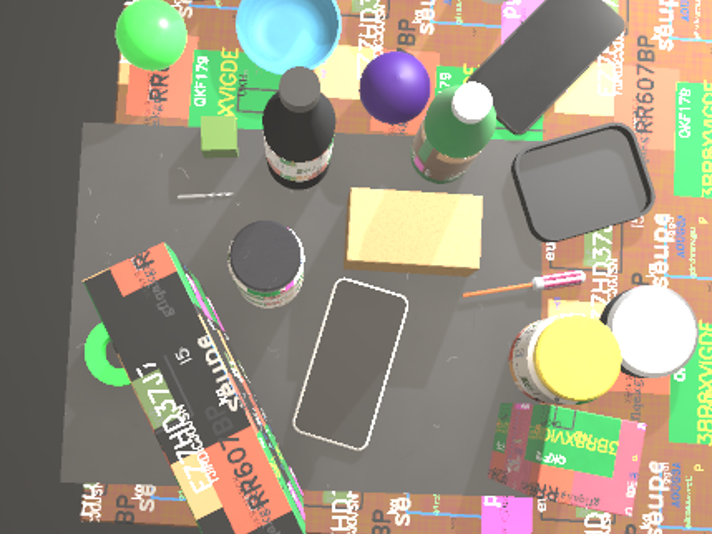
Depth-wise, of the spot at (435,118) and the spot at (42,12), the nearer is the spot at (435,118).
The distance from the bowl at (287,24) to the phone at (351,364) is 331 millimeters.
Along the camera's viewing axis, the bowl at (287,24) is 979 millimeters out.
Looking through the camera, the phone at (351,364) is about 938 millimeters away.
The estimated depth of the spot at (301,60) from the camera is 973 millimeters.
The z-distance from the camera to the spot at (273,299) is 856 millimeters.
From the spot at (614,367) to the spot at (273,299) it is 292 millimeters.
